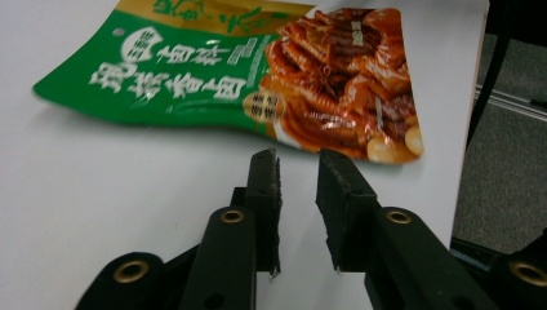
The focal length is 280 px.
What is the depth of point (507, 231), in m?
0.81
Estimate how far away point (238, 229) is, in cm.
6.7
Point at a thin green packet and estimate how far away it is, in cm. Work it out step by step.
Position in the image: (268, 67)
Endpoints: (89, 40), (410, 89)
Apparent size = √((410 − 89)² + (89 − 40)²) = 325 px
Actual size ≈ 22.9 cm
Distance = focal length × actual size ÷ apparent size = 280 × 22.9 ÷ 325 = 19.7 cm
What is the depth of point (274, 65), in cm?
19.5
